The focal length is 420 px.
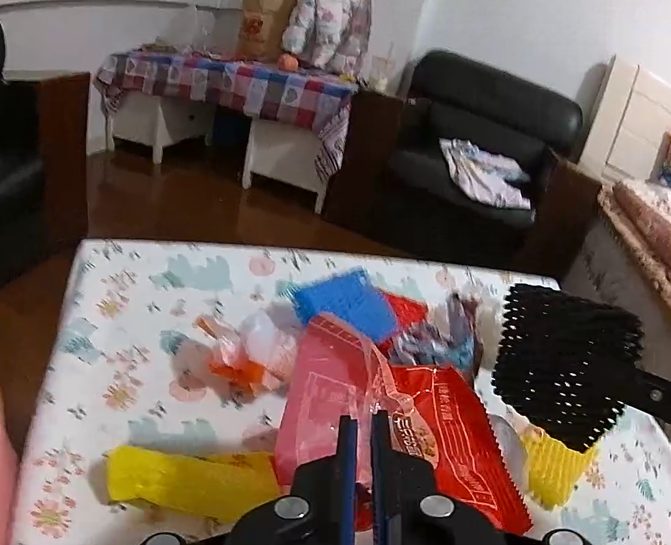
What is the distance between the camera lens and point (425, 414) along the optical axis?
0.158 meters

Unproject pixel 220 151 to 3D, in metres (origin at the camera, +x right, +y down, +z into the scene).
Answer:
(-0.621, -0.661, 2.140)

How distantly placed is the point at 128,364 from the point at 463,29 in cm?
208.0

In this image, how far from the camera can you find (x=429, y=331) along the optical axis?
0.241 metres

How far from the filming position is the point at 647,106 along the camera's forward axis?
1419 mm

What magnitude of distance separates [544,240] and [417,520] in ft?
4.680

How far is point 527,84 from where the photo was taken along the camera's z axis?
5.357 ft

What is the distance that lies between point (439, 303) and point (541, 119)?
1626 mm

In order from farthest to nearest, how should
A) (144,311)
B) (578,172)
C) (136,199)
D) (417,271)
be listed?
1. (136,199)
2. (578,172)
3. (417,271)
4. (144,311)

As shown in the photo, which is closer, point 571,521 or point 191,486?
point 191,486

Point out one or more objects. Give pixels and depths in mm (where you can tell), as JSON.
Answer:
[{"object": "pink plastic bag", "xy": [320, 408], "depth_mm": 148}, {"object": "red snack wrapper", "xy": [449, 435], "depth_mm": 147}, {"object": "blue foam net", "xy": [344, 306]}, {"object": "yellow bag", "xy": [185, 475], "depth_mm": 171}, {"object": "flowered tablecloth", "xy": [124, 347], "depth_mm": 257}, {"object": "orange-and-clear wrapper", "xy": [239, 353]}]

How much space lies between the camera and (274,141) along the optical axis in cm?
163.9

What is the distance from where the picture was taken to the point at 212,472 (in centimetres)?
17.7

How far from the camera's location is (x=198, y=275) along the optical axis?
336 mm

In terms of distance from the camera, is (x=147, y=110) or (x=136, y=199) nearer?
(x=136, y=199)

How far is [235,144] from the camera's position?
2172 millimetres

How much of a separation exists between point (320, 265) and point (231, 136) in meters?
2.008

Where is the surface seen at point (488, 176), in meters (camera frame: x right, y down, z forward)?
(0.530, -0.346, 1.372)
